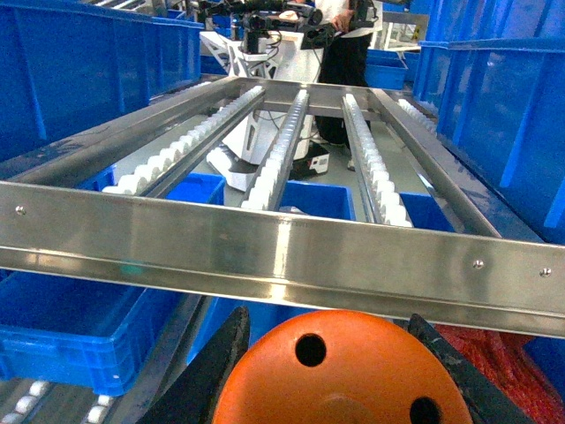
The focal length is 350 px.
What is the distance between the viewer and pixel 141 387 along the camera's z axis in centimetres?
73.3

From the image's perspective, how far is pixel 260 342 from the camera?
70 mm

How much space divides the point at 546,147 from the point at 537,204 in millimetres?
55

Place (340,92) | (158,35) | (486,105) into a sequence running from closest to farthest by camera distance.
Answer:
1. (486,105)
2. (158,35)
3. (340,92)

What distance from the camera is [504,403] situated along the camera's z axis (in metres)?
0.065

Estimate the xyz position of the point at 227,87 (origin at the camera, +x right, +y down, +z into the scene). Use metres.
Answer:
(-0.184, -0.408, 1.085)

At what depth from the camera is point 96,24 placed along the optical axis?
529 millimetres

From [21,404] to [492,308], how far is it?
0.878m

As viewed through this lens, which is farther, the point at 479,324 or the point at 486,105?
the point at 486,105

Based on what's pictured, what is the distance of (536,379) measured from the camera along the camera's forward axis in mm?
779

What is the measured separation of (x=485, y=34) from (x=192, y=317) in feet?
3.026

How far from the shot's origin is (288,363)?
0.065 metres

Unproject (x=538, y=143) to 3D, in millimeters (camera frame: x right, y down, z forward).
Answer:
(254, -77, 353)

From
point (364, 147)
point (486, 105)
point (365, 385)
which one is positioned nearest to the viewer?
point (365, 385)

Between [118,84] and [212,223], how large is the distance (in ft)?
1.458

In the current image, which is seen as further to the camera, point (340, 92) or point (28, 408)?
point (340, 92)

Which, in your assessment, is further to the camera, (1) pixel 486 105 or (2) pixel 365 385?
(1) pixel 486 105

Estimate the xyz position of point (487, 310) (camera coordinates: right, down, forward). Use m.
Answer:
(0.185, 0.084, 0.323)

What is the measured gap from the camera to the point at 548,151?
0.338 m

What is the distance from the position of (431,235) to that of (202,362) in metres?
0.255

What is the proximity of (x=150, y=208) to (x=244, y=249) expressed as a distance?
8.8cm

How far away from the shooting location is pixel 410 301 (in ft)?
1.059

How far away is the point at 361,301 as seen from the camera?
0.328 meters
